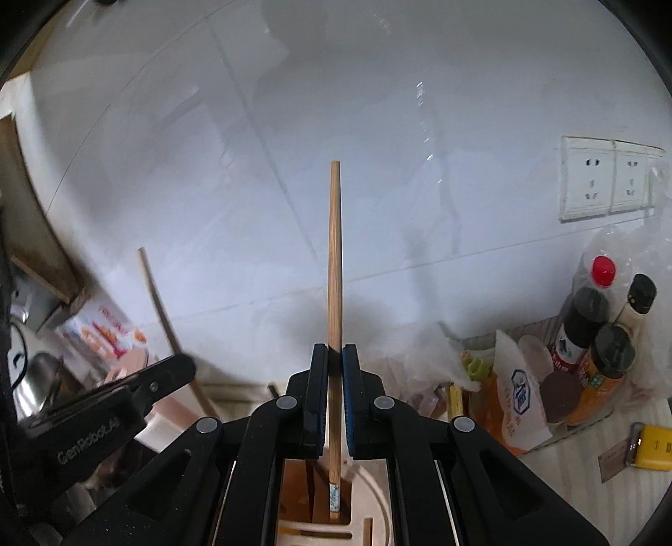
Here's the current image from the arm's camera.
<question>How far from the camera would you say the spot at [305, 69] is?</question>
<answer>approximately 144 millimetres</answer>
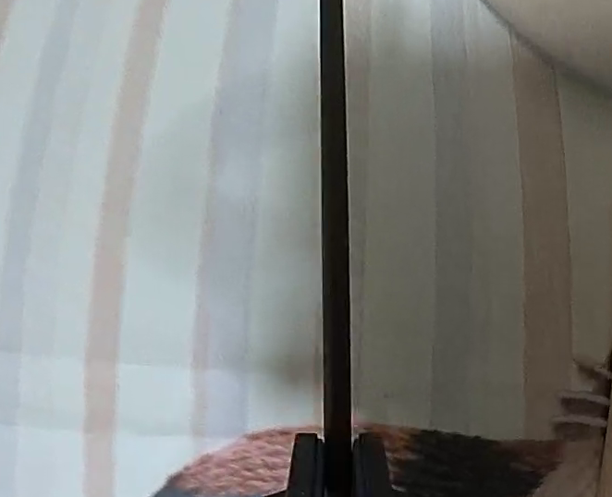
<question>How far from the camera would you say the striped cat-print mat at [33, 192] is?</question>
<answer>approximately 196 millimetres</answer>
